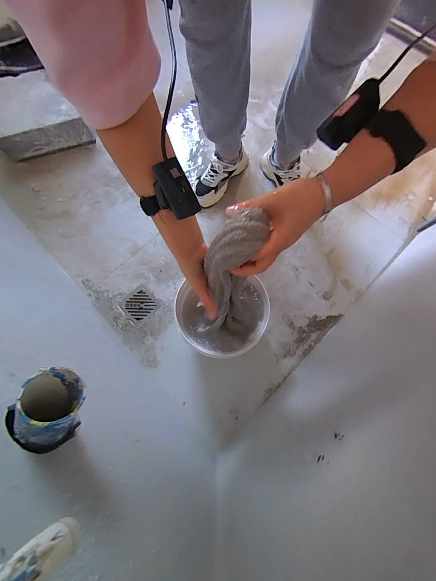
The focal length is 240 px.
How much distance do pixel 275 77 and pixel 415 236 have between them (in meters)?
0.824

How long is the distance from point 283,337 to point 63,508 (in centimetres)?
59.6

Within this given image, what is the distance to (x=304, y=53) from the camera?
0.453m

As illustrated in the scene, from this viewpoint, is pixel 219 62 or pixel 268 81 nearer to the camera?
pixel 219 62

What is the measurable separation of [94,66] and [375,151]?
0.286 meters

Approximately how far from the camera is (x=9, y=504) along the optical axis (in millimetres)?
176

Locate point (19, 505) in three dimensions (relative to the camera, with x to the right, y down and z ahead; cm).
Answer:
(-15.0, 16.3, 18.0)

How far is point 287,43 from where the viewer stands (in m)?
1.230

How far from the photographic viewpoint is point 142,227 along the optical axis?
0.780 metres

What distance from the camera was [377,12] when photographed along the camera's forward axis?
0.350 meters

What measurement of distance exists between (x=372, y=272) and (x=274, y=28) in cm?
136.8

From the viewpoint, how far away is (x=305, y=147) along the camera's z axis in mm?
647

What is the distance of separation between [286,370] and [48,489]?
0.585m

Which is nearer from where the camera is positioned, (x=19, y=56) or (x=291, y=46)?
(x=19, y=56)

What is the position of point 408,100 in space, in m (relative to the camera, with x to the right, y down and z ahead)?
(0.205, -0.206, 0.257)

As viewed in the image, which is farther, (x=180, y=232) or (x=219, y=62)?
(x=219, y=62)

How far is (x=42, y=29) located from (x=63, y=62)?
2.2 centimetres

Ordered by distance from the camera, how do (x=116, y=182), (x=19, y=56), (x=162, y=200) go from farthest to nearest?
(x=19, y=56), (x=116, y=182), (x=162, y=200)

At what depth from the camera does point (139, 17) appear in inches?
8.73

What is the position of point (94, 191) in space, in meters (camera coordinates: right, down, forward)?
(-0.424, -0.340, 0.821)

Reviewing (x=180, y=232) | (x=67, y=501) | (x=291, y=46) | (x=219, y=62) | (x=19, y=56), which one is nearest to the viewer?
(x=67, y=501)

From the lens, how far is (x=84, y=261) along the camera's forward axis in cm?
76.8

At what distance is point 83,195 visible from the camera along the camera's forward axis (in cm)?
83.3
